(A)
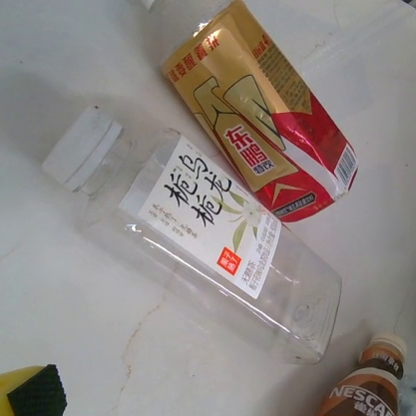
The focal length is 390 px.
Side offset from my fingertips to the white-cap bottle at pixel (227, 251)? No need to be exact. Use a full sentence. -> The arm's lateral step to align the jaws with the white-cap bottle at pixel (227, 251) is 13 mm to the left.
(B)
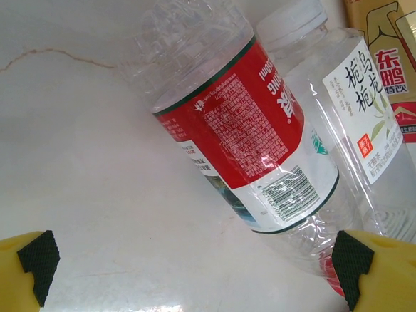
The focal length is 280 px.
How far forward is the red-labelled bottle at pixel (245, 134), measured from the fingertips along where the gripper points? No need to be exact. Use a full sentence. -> Projected onto the approach axis, the distance from the fingertips to the red-labelled bottle at pixel (245, 134) comes to 46 mm.
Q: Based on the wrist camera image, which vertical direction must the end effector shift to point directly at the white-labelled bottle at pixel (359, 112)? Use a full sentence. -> To line up on the white-labelled bottle at pixel (359, 112), the camera view shows the gripper should go up.
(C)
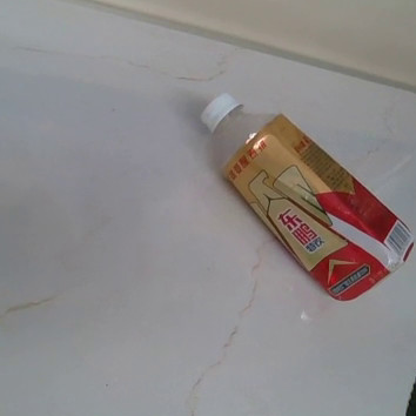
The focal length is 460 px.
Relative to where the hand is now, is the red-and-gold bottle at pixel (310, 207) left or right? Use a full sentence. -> With the gripper as reference, the red-and-gold bottle at pixel (310, 207) sits to the right.
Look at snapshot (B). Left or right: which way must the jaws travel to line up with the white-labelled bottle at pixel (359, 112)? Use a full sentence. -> To center on the white-labelled bottle at pixel (359, 112), the arm must translate right.
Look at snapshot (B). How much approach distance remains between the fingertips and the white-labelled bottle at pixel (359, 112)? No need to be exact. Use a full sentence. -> Along where the gripper points, the separation between its tips and the white-labelled bottle at pixel (359, 112) is 94 mm.
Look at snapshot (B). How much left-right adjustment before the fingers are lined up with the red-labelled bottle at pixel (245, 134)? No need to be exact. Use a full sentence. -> Relative to the jaws, the side-to-side position of the red-labelled bottle at pixel (245, 134) is 24 mm to the right.
